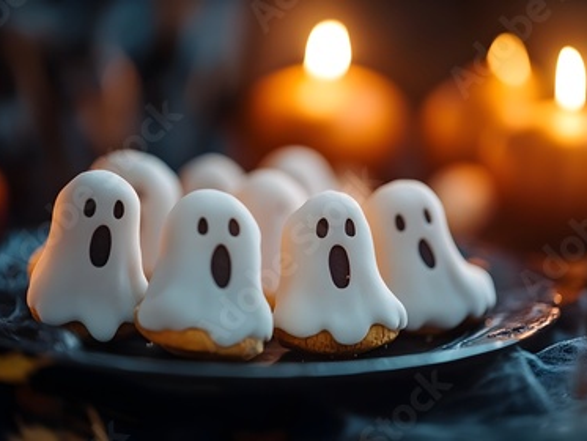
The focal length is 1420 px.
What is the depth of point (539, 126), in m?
0.728
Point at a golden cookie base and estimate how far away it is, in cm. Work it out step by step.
Position in the image: (200, 344)
Edges: (136, 326), (262, 352)
Span in pixels = sqrt((262 - 136)^2 + (352 - 326)^2) = 129 px
True span ≈ 4.7 cm
Depth = focal length * true span / span in pixels = 1420 * 4.7 / 129 = 51.7 cm
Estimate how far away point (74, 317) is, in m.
0.531
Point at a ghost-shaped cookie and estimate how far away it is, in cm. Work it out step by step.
Position in the image: (90, 257)
Edges: (81, 323), (104, 170)
Span in pixels = sqrt((104 - 81)^2 + (323 - 170)^2) = 155 px
True span ≈ 5.9 cm
Depth = focal length * true span / span in pixels = 1420 * 5.9 / 155 = 54.1 cm
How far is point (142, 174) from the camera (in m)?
0.595
